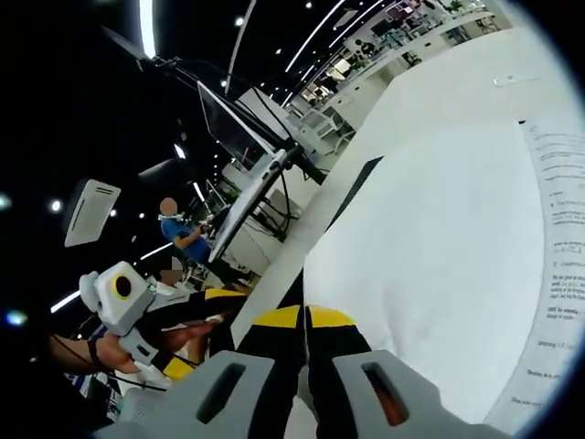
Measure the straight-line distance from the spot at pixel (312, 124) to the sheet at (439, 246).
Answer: ~327.2 cm
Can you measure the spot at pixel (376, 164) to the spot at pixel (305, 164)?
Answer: ~24.9 cm
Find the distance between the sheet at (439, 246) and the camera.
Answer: ~12.8 cm
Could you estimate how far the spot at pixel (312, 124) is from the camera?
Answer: ~293.6 cm
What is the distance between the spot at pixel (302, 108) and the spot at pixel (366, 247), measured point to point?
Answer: ~541.6 cm
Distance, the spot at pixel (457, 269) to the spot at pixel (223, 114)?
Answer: ~45.0 cm
